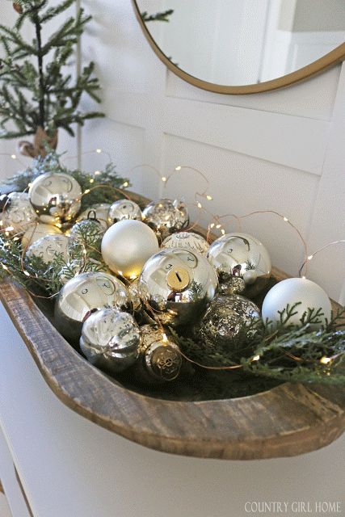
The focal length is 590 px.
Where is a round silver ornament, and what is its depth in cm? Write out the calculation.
Position in the image: (178, 285)
Opposite edges: (140, 296), (216, 274)
Span in the image = √((216 − 140)² + (296 − 274)²) = 79 px
Actual span ≈ 10.4 cm
Distance = focal length × actual span ÷ span in the image = 590 × 10.4 ÷ 79 = 77.7 cm
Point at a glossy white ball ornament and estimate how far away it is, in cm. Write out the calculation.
Position in the image: (293, 296)
Opposite edges: (262, 303), (329, 298)
Span in the image = √((329 − 262)² + (303 − 298)²) = 67 px
Actual span ≈ 8.7 cm
Distance = focal length × actual span ÷ span in the image = 590 × 8.7 ÷ 67 = 76.6 cm
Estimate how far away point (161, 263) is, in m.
0.783
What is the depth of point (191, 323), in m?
0.806
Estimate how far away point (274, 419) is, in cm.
61.9
